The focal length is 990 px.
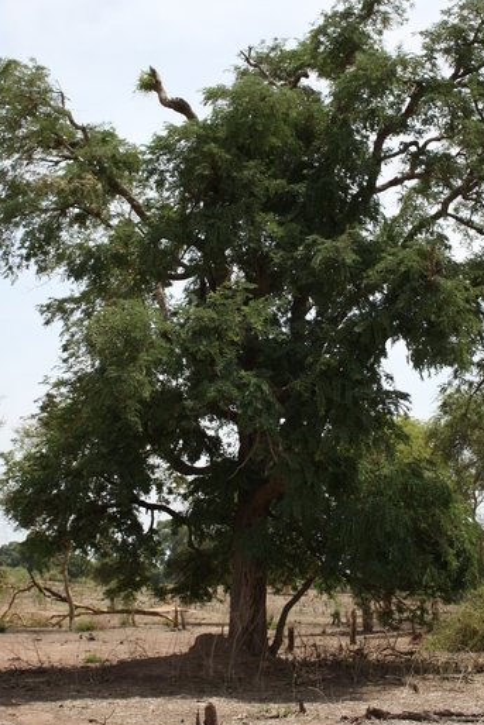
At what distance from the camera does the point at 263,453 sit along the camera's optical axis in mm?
15047

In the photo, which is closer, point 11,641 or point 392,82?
point 392,82

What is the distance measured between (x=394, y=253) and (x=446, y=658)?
8.22 m

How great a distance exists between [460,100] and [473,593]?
32.5 ft

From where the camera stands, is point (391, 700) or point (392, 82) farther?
point (392, 82)

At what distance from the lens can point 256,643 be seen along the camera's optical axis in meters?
17.4

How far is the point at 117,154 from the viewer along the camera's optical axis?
16940 millimetres

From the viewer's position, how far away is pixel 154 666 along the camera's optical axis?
17.3 meters

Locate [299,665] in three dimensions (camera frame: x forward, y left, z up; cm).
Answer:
(1734, -101, -524)

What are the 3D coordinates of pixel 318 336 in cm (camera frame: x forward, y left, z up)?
(1521, -117, 40)

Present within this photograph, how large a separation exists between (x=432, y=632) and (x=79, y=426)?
32.8ft

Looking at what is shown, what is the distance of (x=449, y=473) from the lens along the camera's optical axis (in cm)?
2363

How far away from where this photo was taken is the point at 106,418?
15.0 metres

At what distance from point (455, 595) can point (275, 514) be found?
14.4ft

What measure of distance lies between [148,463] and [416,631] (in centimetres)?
1053

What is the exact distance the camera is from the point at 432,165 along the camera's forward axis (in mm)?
16590

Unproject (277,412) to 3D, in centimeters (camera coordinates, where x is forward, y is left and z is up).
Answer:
(1495, -53, -75)

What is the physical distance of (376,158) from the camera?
17024mm

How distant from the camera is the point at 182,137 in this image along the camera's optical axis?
15.8 m

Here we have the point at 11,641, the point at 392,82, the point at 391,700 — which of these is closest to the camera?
the point at 391,700

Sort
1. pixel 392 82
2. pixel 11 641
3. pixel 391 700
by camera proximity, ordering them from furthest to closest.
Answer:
pixel 11 641
pixel 392 82
pixel 391 700

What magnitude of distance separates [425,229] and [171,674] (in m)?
8.41
